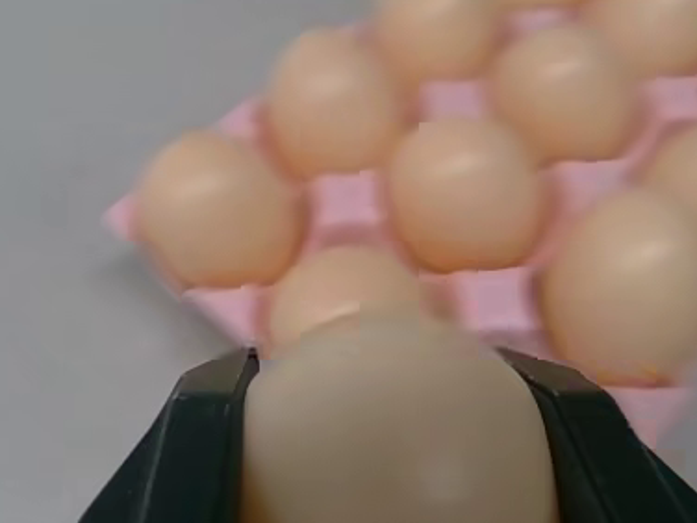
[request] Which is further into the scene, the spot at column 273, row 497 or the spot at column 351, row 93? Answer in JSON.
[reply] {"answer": "spot at column 351, row 93"}
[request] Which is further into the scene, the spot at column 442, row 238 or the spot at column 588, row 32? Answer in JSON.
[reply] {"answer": "spot at column 588, row 32"}
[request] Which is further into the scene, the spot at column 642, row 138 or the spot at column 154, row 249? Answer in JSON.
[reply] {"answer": "spot at column 642, row 138"}
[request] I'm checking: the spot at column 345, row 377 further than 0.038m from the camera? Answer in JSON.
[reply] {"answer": true}
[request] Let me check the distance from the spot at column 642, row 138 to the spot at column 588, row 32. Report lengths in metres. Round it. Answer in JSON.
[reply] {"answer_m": 0.03}
